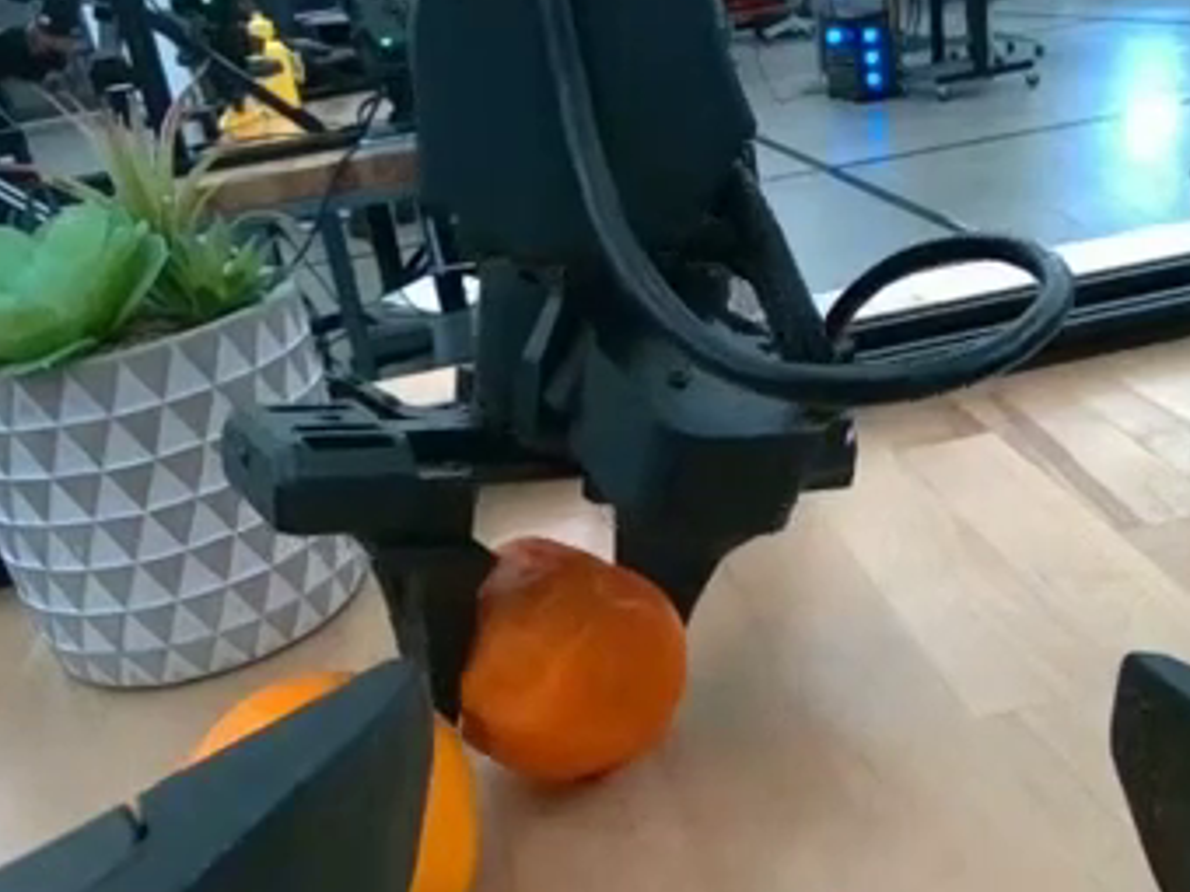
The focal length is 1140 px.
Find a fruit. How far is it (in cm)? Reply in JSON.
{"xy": [572, 680], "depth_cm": 30.3}
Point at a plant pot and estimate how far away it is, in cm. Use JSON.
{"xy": [169, 589], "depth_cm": 39.8}
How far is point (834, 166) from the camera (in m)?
4.70
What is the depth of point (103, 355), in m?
0.37
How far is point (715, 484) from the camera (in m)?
0.26
